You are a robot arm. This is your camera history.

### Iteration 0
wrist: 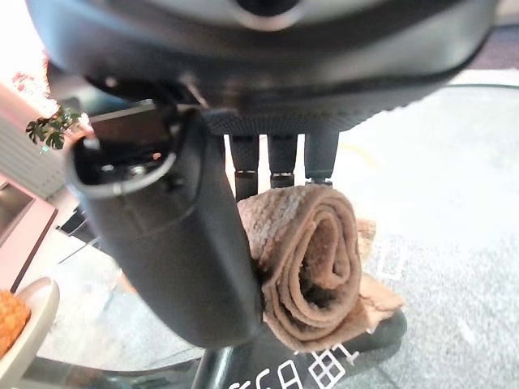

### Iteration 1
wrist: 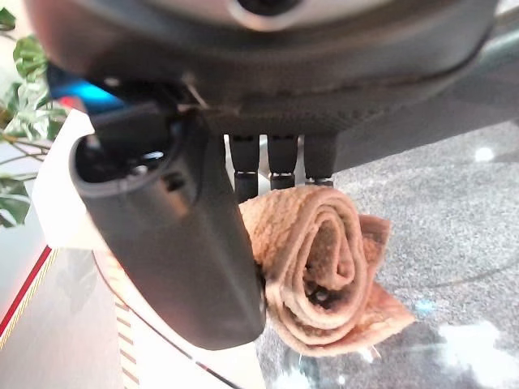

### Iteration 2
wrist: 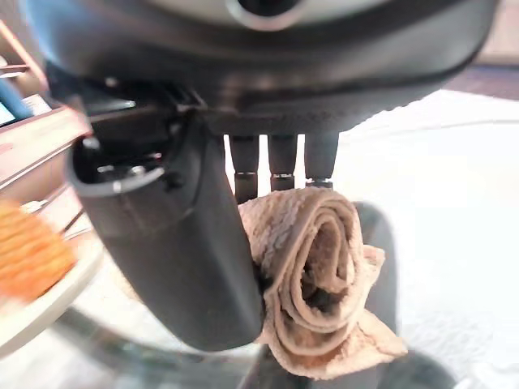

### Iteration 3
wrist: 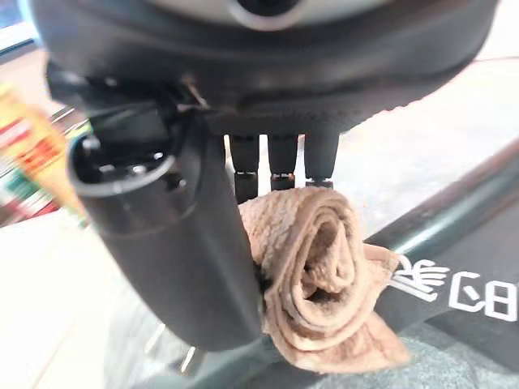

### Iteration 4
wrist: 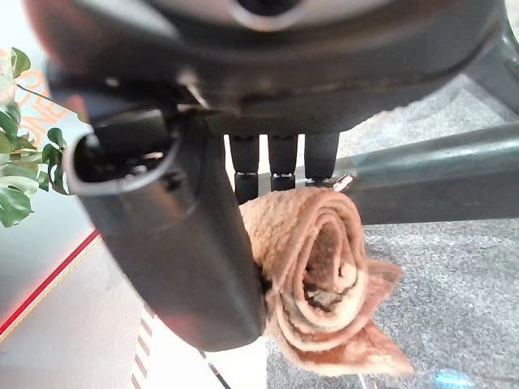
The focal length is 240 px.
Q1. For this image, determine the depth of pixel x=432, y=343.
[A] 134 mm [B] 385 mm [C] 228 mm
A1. [B]

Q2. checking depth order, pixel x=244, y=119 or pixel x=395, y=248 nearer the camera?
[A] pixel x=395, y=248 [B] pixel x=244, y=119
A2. [B]

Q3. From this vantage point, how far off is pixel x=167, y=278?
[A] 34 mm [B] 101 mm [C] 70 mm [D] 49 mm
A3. [C]

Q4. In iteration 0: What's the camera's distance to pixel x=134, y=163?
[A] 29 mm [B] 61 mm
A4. [B]

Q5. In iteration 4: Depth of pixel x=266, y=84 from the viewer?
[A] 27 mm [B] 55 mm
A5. [B]

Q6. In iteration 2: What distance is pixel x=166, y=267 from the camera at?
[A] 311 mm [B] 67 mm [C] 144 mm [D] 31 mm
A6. [B]

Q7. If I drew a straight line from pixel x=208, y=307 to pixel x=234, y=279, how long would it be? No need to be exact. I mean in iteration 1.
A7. 13 mm

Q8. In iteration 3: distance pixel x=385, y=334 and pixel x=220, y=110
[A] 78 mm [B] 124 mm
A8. [B]

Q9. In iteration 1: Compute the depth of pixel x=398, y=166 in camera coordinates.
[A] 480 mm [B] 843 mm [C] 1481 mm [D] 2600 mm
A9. [A]

